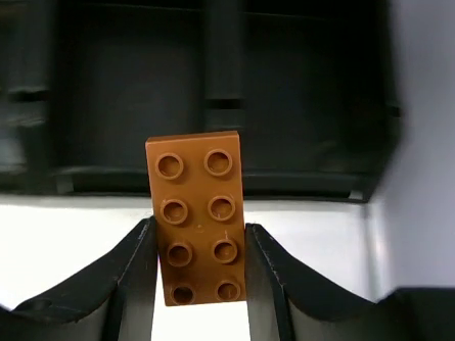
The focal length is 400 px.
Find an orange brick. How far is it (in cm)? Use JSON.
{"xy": [194, 169], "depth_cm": 13.1}
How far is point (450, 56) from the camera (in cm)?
27.1
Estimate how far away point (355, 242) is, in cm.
32.6
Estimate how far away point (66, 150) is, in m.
0.30
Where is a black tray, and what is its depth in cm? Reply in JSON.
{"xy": [124, 38], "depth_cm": 33.5}
